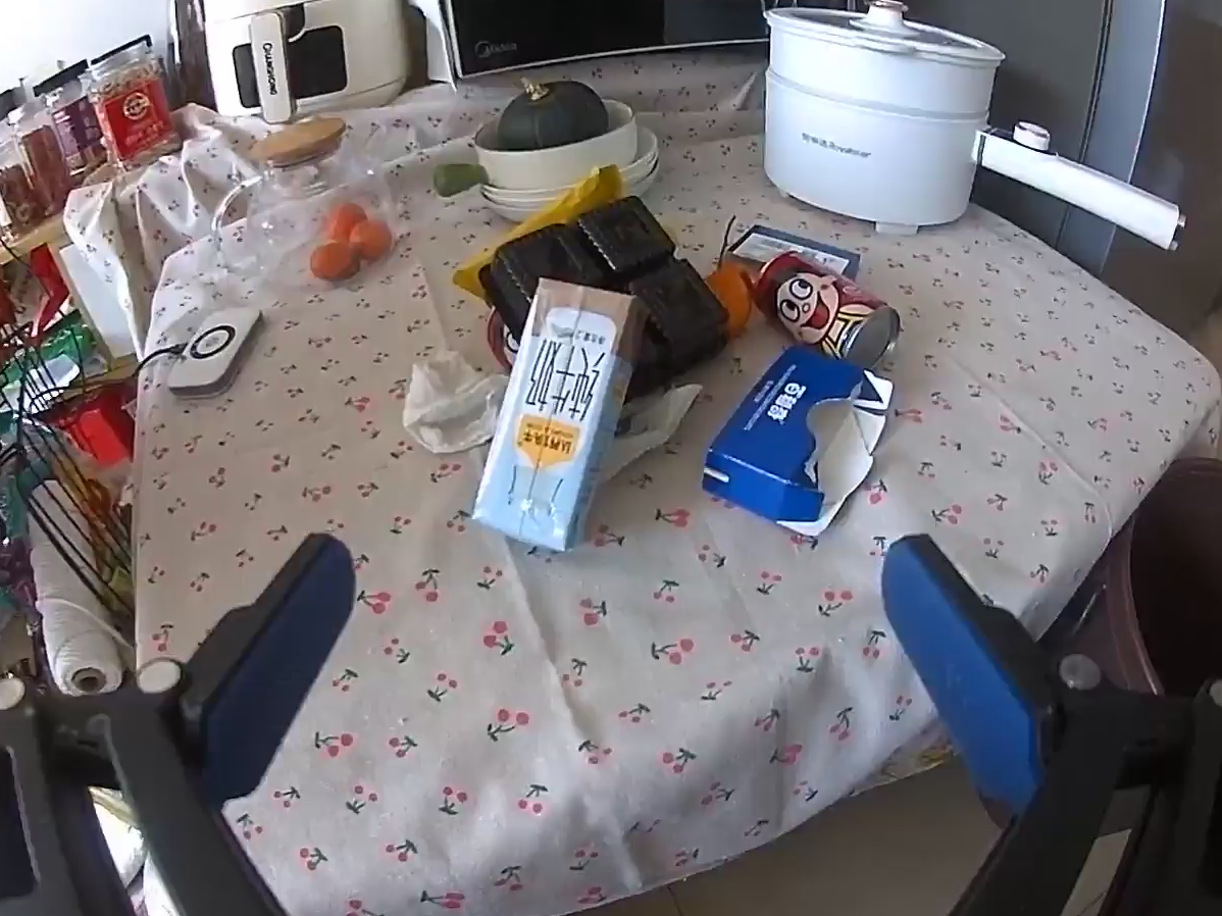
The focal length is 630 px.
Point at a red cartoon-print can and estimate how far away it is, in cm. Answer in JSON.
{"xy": [821, 310], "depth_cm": 35.5}
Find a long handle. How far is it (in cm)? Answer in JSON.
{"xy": [1132, 209], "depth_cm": 38.4}
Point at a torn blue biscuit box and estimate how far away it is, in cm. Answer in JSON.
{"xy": [786, 457], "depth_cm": 30.0}
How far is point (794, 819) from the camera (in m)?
0.231
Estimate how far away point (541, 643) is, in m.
0.256
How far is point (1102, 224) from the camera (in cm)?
53.4
